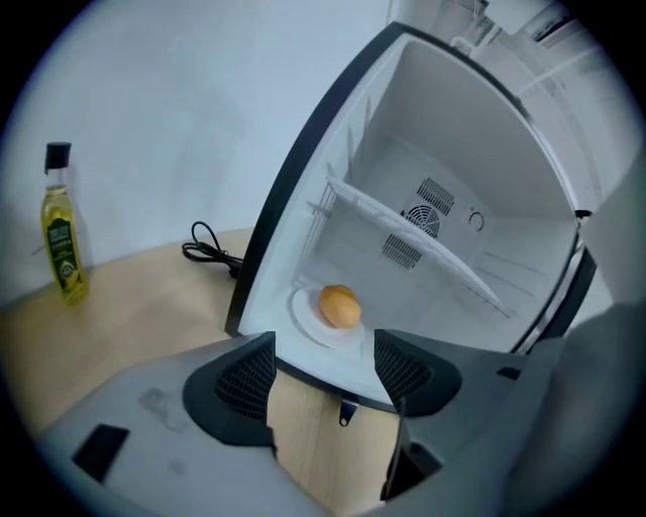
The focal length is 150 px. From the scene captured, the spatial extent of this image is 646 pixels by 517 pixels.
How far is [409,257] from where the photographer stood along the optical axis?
309 millimetres

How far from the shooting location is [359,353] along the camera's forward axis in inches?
8.95

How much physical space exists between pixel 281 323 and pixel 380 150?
360mm

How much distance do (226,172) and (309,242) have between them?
1.091 feet

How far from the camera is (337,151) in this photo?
0.426 ft

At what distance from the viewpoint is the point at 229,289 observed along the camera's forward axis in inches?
11.05

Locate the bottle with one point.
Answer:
(61, 236)

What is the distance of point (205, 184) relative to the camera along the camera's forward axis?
0.977 feet

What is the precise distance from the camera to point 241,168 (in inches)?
15.09

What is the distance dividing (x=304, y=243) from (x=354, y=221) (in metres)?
0.14

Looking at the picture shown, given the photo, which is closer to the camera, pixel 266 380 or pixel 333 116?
pixel 266 380

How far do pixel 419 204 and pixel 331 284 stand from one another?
0.849ft

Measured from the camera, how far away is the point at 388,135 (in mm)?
241

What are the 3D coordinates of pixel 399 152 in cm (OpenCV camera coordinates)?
(14.9, -21.3, 25.9)

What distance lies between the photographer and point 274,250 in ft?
0.45

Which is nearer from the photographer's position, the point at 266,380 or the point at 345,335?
the point at 266,380

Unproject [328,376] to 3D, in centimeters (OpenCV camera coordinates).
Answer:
(0.3, 15.8, 17.2)

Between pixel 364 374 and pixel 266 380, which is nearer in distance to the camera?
pixel 266 380
